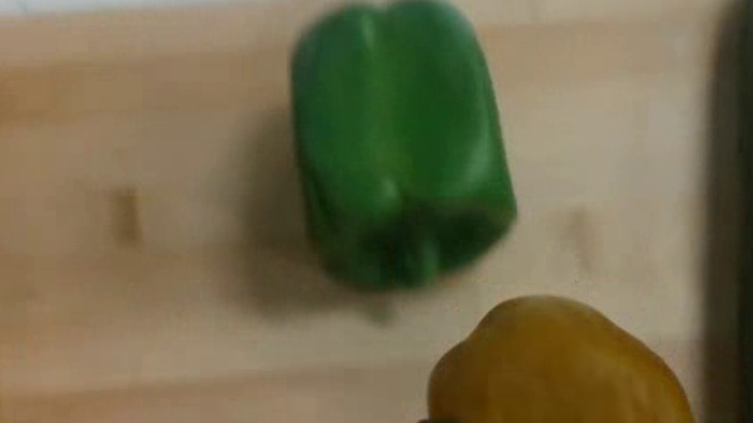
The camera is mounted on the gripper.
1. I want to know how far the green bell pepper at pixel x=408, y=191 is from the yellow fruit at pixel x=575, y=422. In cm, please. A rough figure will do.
~15 cm
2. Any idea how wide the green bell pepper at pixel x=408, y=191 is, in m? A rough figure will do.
~0.06 m
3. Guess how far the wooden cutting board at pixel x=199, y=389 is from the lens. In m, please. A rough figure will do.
~0.35 m
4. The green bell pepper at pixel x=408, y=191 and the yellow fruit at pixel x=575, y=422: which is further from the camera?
the green bell pepper
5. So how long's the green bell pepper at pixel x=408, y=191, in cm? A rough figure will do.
~9 cm
